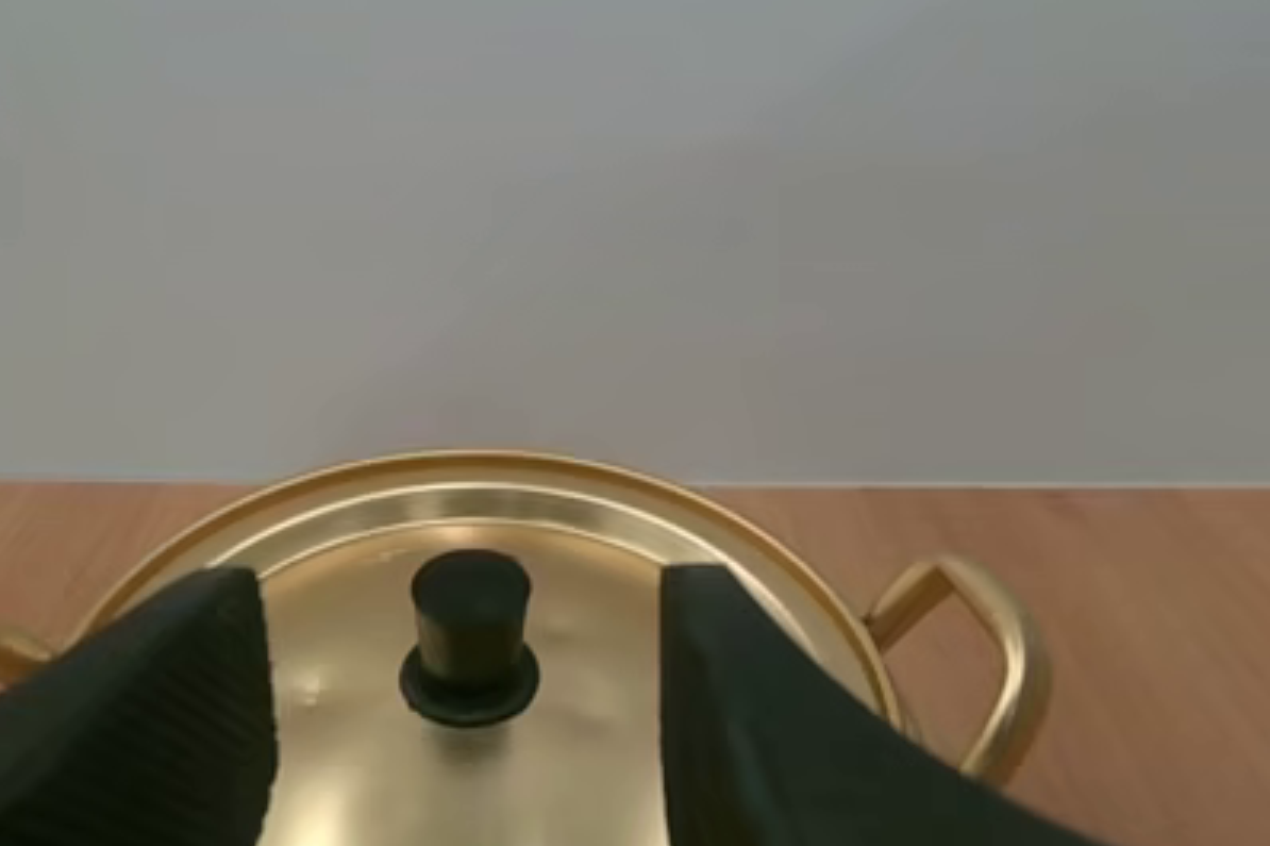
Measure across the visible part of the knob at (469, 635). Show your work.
Physical span ≈ 3.3 cm
Endpoints: (469, 550), (469, 726)
Span in pixels = 726 - 550 = 176 px
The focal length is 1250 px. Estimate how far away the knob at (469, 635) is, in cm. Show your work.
Depth = focal length × physical span / span in pixels = 1250 × 3.3 / 176 = 23.4 cm
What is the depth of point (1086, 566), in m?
0.416
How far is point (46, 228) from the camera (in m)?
0.403
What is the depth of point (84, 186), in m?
0.398
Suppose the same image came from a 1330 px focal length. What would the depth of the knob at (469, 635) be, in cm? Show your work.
Depth = focal length × physical span / span in pixels = 1330 × 3.3 / 176 = 24.9 cm
